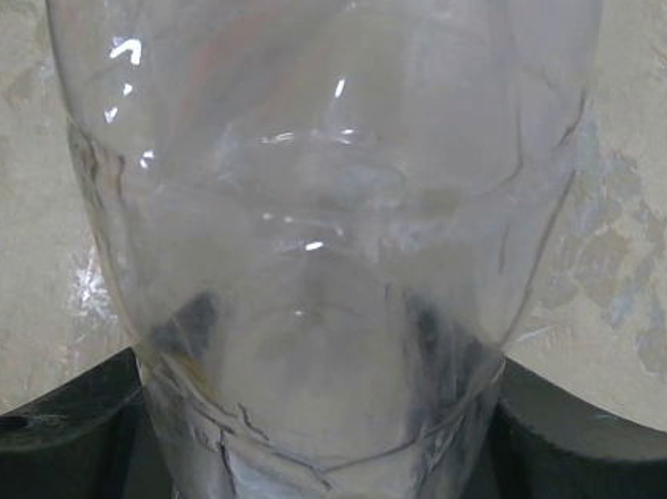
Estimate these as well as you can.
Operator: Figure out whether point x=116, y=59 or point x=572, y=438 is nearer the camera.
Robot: point x=572, y=438
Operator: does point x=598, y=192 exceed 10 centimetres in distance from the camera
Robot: yes
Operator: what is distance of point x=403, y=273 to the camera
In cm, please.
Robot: 24.6 centimetres
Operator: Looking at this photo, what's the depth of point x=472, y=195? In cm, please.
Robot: 24.3 centimetres
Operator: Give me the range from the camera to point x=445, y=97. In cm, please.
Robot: 23.8 centimetres
